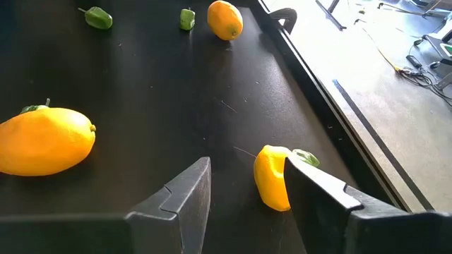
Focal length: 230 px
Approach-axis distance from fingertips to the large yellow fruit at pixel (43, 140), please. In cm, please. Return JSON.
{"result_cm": 7.2}

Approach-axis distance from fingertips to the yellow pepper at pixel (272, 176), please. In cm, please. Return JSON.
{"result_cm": 10.0}

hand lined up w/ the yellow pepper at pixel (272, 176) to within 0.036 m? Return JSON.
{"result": false}

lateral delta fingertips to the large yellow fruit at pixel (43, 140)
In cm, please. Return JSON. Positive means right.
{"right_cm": -16.2}

